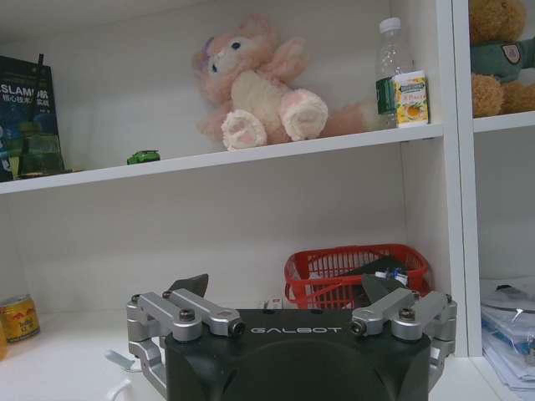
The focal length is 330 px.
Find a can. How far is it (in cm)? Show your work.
Position in the image: (18, 317)
Opposite edges: (13, 297), (25, 338)
Size in pixels = √((25 − 13)² + (338 − 297)²) = 43 px
Physical size ≈ 9.4 cm
Distance = focal length × physical size ÷ size in pixels = 330 × 9.4 ÷ 43 = 72.1 cm
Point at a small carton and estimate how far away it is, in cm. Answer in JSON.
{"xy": [411, 98], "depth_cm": 48.3}
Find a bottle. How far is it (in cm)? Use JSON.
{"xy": [390, 68], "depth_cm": 52.8}
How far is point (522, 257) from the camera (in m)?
0.683
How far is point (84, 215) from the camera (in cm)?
80.7
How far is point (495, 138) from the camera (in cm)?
65.1
